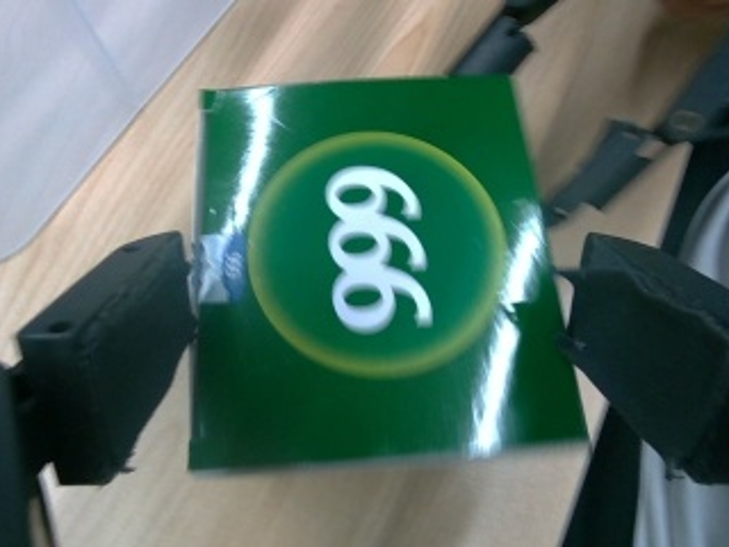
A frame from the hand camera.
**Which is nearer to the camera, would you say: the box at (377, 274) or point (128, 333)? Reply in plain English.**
Out of the box at (377, 274) and point (128, 333), closest to the camera is point (128, 333).

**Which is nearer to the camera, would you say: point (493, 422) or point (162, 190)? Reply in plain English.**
Out of point (493, 422) and point (162, 190), closest to the camera is point (493, 422).

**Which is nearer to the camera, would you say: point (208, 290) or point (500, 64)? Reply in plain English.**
Out of point (208, 290) and point (500, 64), closest to the camera is point (208, 290).

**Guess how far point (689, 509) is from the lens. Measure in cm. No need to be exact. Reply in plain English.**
Looking through the camera, point (689, 509) is about 20 cm away.

